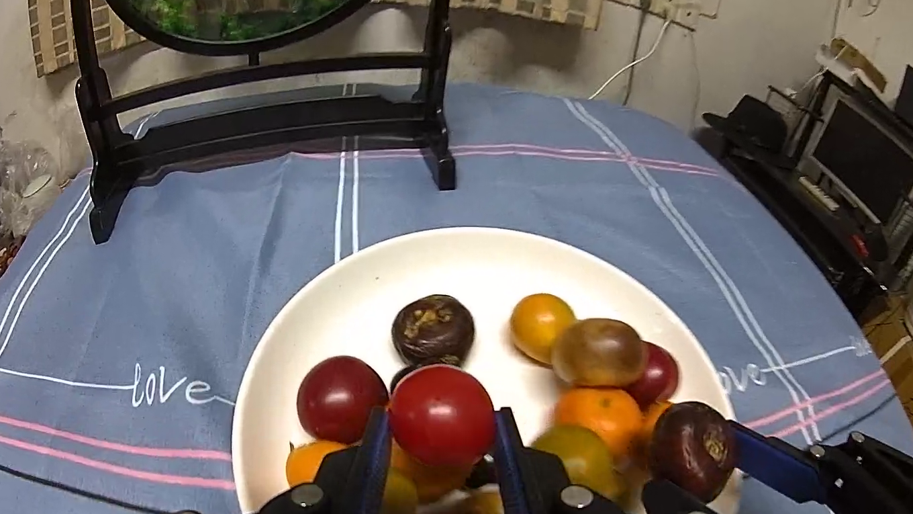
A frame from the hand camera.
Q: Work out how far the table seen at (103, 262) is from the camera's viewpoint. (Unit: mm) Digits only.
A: 263
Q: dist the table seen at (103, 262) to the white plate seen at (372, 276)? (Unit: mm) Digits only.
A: 248
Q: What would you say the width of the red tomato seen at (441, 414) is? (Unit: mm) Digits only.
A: 30
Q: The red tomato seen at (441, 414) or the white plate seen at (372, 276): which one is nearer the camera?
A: red tomato
